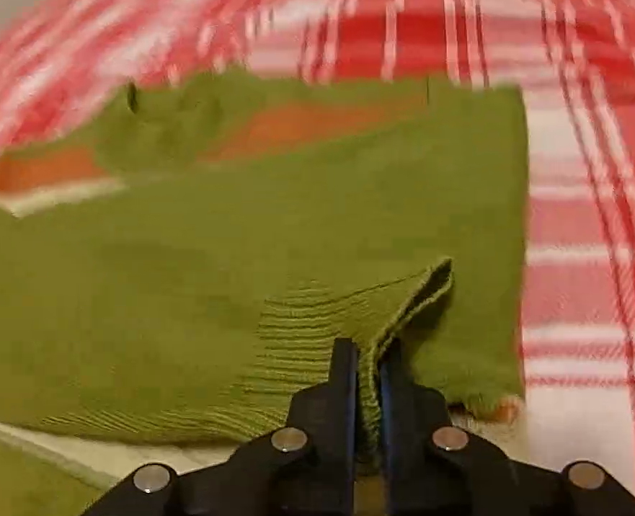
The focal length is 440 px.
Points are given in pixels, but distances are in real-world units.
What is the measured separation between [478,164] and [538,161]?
4.4cm

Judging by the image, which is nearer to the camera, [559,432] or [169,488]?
[169,488]

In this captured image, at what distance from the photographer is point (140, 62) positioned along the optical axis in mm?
354

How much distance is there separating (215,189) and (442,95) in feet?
0.412

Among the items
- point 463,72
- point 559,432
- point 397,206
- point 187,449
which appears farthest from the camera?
point 463,72

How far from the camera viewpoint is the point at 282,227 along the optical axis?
19.0 centimetres

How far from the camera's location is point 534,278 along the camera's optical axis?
0.532 ft

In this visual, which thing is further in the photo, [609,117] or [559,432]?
[609,117]

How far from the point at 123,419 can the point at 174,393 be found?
2.6 centimetres

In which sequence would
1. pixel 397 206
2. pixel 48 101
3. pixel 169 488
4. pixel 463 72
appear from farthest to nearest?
pixel 48 101
pixel 463 72
pixel 397 206
pixel 169 488

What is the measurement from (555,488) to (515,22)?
0.946 feet

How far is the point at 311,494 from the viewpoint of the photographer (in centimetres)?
7.6

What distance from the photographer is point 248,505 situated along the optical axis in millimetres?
68

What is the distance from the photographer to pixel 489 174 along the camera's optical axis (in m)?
0.173

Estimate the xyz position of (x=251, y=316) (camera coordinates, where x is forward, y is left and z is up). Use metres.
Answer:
(0.165, 0.025, -0.022)

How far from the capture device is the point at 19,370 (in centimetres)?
17.9

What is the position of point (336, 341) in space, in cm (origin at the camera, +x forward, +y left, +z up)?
(13.0, -0.5, -2.5)

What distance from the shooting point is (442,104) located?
0.680 feet

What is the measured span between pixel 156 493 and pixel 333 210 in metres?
0.139

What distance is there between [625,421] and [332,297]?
11.6 cm

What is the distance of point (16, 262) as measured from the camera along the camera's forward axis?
0.217m

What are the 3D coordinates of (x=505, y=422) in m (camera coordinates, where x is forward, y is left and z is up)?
(0.131, -0.061, -0.056)

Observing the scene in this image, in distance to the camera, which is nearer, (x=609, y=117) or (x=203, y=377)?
(x=203, y=377)
